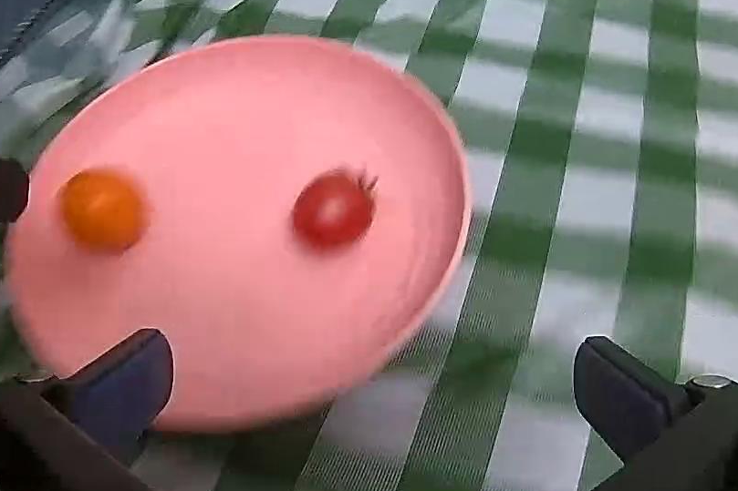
<question>Grasp planning: width of the red cherry tomato seen at <333, 209>?</question>
<answer>3.2cm</answer>
<question>Estimate the distance from the camera to the pink plate seen at <222, 132>.</question>
<answer>32.1cm</answer>
